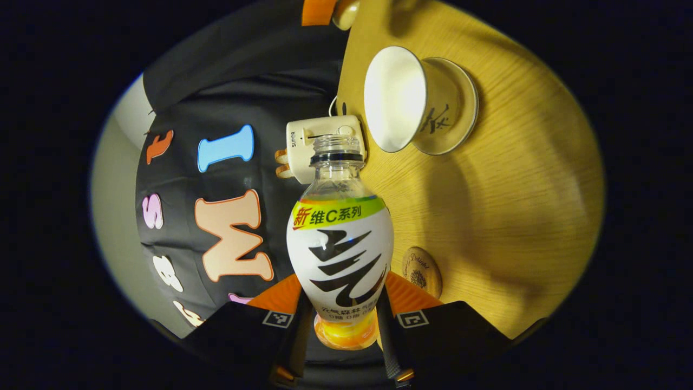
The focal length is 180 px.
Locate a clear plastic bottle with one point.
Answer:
(340, 239)

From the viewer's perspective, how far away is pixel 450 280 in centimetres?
15.3

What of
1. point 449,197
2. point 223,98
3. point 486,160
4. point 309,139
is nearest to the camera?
point 486,160

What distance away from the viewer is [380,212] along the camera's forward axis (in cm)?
8.5

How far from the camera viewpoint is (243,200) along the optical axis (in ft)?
2.06

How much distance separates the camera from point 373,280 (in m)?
0.08

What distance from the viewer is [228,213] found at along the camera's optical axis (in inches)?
24.08

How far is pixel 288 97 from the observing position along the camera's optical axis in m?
0.66

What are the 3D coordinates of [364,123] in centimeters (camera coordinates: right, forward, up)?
(4.2, 38.6, 20.5)

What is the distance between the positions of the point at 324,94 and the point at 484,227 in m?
0.86

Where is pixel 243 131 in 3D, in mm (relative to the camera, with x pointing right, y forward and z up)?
(-479, 646, 348)

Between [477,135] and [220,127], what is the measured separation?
3.154 feet

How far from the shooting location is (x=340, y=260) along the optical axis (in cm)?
7.3

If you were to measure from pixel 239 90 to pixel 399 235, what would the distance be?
102.8 cm

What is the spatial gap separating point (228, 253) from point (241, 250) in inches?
3.01

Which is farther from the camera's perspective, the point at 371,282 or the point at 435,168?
the point at 435,168

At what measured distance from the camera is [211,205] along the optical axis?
600 millimetres

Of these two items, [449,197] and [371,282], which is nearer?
[371,282]
